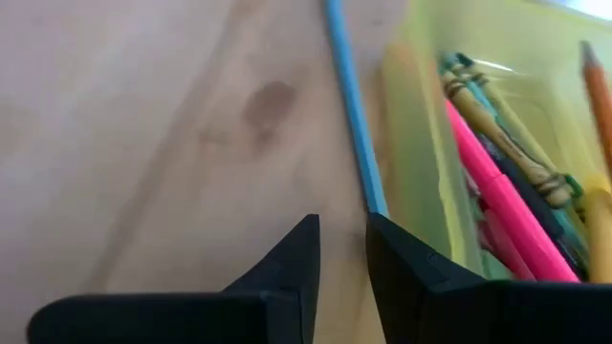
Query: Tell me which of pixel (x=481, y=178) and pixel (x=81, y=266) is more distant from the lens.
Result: pixel (x=481, y=178)
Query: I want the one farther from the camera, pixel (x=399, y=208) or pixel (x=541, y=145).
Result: pixel (x=541, y=145)
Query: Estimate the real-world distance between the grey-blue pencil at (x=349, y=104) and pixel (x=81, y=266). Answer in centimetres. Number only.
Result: 11.6
